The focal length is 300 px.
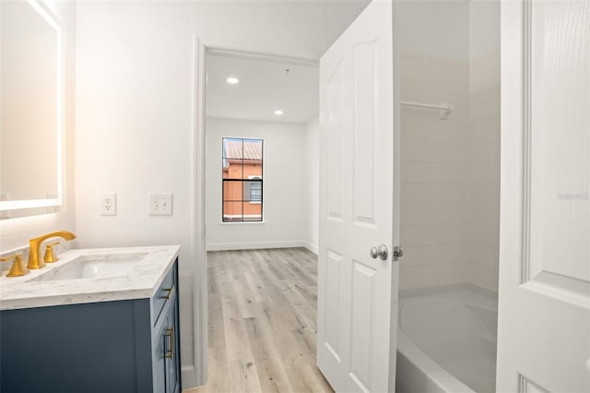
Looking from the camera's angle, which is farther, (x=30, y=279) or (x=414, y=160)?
(x=414, y=160)

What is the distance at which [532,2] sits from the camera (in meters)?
0.74

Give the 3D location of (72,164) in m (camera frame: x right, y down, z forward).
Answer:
(-1.22, -0.17, 1.65)

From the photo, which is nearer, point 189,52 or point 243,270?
point 189,52

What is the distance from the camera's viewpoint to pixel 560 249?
67cm

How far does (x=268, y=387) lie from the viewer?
182cm

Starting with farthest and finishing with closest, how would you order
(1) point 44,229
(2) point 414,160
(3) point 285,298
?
(3) point 285,298
(2) point 414,160
(1) point 44,229

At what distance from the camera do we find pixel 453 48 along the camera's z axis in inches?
86.2

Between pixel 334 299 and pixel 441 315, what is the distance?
80cm

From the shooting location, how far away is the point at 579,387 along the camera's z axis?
2.05ft

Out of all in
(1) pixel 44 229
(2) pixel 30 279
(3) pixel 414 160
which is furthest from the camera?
(3) pixel 414 160

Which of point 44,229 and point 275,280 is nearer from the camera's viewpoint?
point 44,229

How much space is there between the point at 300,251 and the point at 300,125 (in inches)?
103

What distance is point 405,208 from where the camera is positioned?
2115 millimetres

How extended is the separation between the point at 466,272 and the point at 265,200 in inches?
176

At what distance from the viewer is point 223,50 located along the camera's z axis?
1849 millimetres

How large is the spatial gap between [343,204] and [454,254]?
1.11m

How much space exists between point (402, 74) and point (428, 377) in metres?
1.83

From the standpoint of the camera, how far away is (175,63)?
1772 millimetres

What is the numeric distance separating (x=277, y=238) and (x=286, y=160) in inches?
65.1

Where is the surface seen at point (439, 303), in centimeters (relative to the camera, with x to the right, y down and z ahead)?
(98, 73, 204)

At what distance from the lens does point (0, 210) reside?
1073mm

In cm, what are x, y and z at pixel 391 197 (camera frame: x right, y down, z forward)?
(40, 1, 125)
